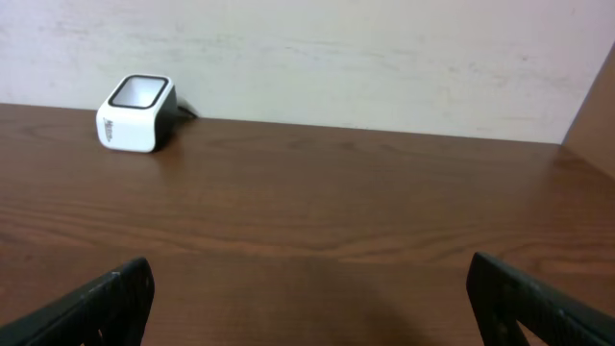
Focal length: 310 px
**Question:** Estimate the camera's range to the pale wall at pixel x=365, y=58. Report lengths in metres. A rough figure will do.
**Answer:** 0.54 metres

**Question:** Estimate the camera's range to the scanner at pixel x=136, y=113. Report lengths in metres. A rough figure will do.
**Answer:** 0.44 metres

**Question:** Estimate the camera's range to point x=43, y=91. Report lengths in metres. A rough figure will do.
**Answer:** 0.57 metres

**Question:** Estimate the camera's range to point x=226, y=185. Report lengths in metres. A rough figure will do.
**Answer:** 0.41 metres

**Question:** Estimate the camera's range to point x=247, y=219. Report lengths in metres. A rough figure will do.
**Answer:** 0.36 metres

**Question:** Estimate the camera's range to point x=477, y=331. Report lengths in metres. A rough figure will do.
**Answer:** 0.25 metres

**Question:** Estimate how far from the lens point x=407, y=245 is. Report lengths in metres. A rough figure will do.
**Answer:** 0.34 metres

